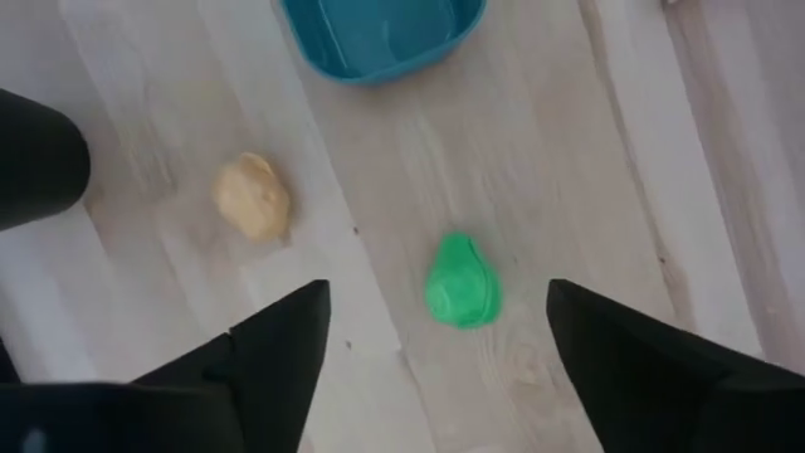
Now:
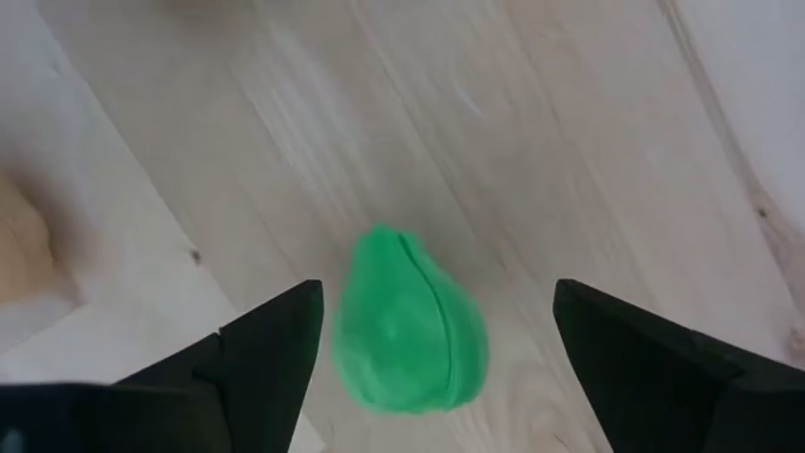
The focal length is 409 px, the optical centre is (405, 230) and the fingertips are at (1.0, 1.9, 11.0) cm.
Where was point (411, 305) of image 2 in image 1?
[470, 272]
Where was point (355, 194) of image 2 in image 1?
[444, 214]
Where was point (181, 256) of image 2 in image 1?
[348, 229]
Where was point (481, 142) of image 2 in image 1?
[516, 197]
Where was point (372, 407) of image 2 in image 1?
[438, 317]
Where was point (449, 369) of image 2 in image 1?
[484, 303]
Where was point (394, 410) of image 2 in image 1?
[449, 322]
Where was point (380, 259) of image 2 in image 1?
[455, 248]
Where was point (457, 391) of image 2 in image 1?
[485, 316]
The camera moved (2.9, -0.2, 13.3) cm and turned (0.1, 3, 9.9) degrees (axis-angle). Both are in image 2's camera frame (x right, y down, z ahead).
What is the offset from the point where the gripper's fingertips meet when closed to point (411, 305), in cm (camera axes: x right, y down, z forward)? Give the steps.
In image 1: (470, 272)
Lens distortion: small
With the camera's turn undone = (470, 272) rotated by (-0.1, -3, -9.9) degrees = (455, 263)
Disparity in x = 455 - 411 = 44 px
Pixels from centre = 455 - 405 = 50 px
Depth = (focal length * move right - pixels from centre * move ahead) / disparity = (409 * 2.9 - 50 * 13.3) / 44 = (1186.1 - 665) / 44 = 521.1 / 44 = 11.8 cm
Right of the camera = (x - centre x) * depth / focal length = (411 - 405) * 11.8 / 409 = 0.2 cm
Down from the camera = (y - centre y) * depth / focal length = (305 - 230) * 11.8 / 409 = 2.2 cm
From the fingertips = (right, down, depth) - fingertips = (0.2, 2.2, 11.8) - (1.0, 1.9, 11.0) = (-0.8, 0.3, 0.8) cm
Is that point where the fingertips would close? maybe
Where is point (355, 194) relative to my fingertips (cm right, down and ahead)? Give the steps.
In image 1: (444, 214)
Lens distortion: small
With the camera's turn undone = (444, 214) rotated by (-0.1, -3, -9.9) degrees = (419, 210)
Disparity in x = 419 - 355 = 64 px
Pixels from centre = 419 - 405 = 14 px
Depth = (focal length * move right - pixels from centre * move ahead) / disparity = (409 * 2.9 - 14 * 13.3) / 64 = (1186.1 - 186.2) / 64 = 999.9 / 64 = 15.6 cm
Right of the camera = (x - centre x) * depth / focal length = (355 - 405) * 15.6 / 409 = -1.9 cm
Down from the camera = (y - centre y) * depth / focal length = (194 - 230) * 15.6 / 409 = -1.4 cm
From the fingertips = (right, down, depth) - fingertips = (-1.9, -1.4, 15.6) - (1.0, 1.9, 11.0) = (-2.9, -3.3, 4.6) cm
Is that point where the fingertips would close? no
